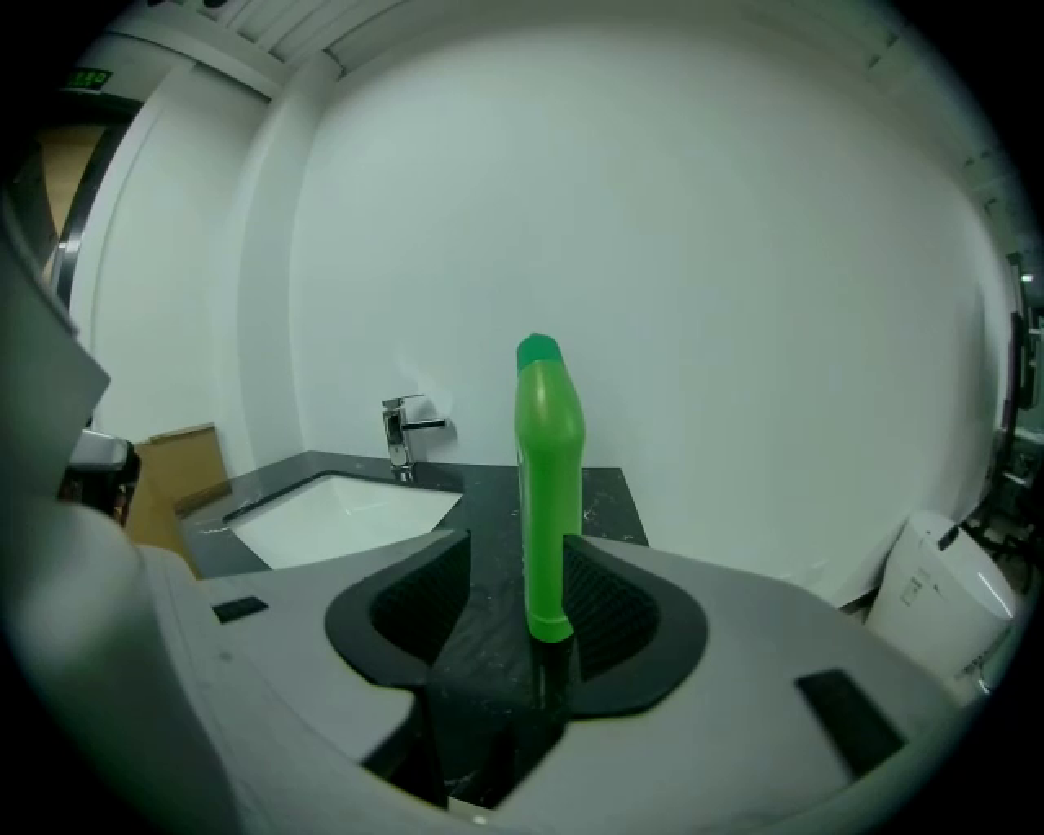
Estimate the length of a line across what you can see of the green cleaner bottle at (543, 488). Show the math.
Actual size ~ 3.5 cm
Edges: (521, 488), (581, 488)
Size in pixels = 581 - 521 = 60 px
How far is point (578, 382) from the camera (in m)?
0.485
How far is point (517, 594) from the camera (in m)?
0.209
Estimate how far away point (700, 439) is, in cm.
44.3
